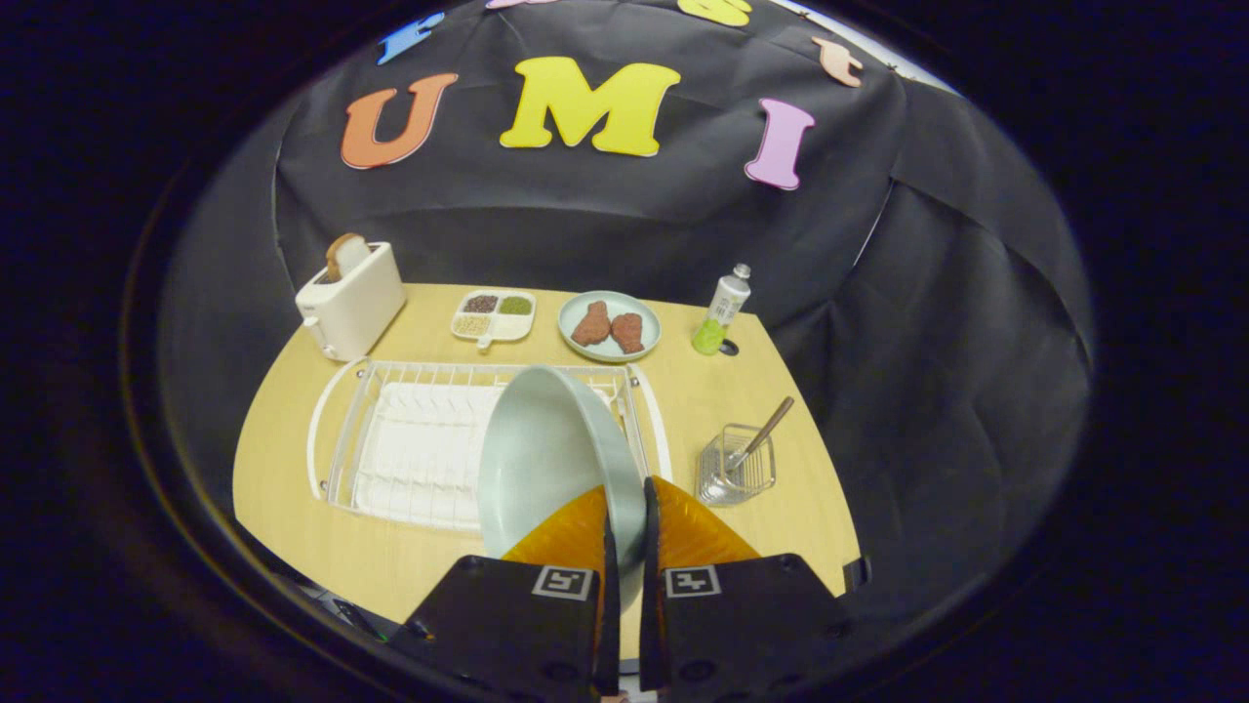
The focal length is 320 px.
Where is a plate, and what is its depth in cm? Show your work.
Location: (622, 304)
Edge pixels: (558, 327), (661, 327)
Apparent size = 661 - 558 = 103 px
Actual size ≈ 20.8 cm
Distance from the camera = focal length × actual size / apparent size = 320 × 20.8 / 103 = 64.6 cm
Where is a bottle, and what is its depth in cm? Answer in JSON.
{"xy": [735, 289], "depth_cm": 52.3}
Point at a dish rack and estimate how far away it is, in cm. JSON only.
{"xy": [405, 465], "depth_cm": 32.6}
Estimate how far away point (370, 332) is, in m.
0.411
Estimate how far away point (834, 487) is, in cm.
43.7
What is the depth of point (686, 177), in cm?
60.6
